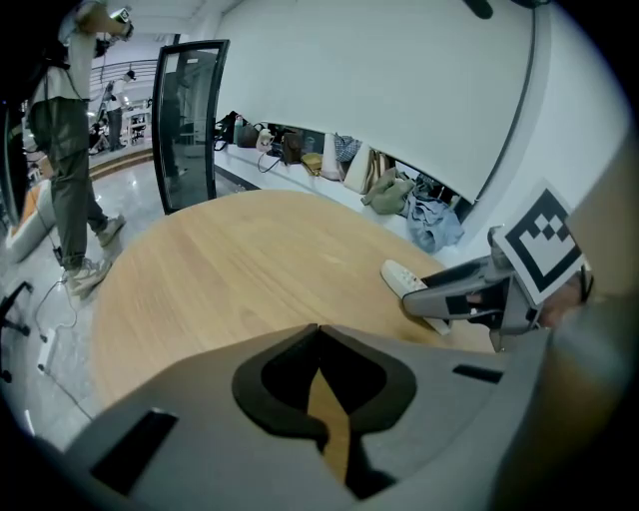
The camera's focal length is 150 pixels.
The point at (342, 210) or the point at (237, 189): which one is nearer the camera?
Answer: The point at (342, 210)
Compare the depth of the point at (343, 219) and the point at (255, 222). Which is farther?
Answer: The point at (343, 219)
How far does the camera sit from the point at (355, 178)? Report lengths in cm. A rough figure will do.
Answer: 73 centimeters
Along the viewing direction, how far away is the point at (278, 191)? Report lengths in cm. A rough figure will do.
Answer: 34 centimeters
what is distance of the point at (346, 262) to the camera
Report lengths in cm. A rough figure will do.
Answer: 22 centimeters
